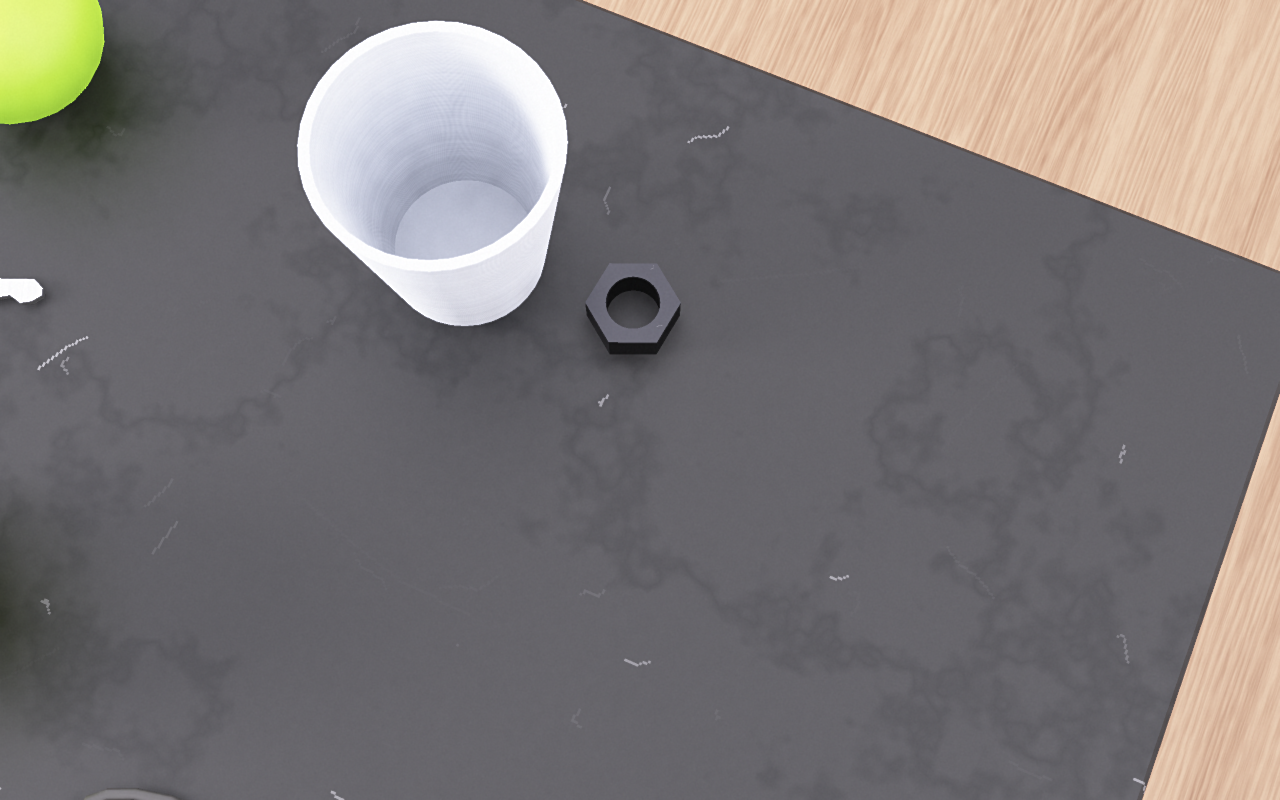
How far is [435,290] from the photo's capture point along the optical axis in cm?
44.2

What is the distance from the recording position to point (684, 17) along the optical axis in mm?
1356

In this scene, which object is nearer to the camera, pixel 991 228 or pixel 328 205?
pixel 328 205

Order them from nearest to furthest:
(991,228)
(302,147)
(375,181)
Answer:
(302,147) < (375,181) < (991,228)

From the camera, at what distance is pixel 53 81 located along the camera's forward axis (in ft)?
1.589

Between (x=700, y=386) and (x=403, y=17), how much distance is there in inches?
6.34

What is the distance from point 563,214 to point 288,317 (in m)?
0.094

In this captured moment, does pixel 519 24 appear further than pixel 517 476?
Yes

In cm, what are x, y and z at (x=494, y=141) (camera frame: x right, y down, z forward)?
(-4.4, -7.9, 48.1)

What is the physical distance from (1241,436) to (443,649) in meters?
0.255

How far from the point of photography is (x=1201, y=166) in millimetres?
1320

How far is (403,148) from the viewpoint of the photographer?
47.9 cm

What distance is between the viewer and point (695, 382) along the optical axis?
49.5 centimetres

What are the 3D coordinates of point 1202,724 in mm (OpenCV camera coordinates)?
(431, 248, 1205)

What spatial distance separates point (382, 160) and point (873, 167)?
15.8 cm

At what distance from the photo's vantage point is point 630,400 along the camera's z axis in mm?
493

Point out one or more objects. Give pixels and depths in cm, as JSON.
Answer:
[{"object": "nut", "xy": [633, 281], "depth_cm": 49.4}]

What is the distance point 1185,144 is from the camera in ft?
4.347
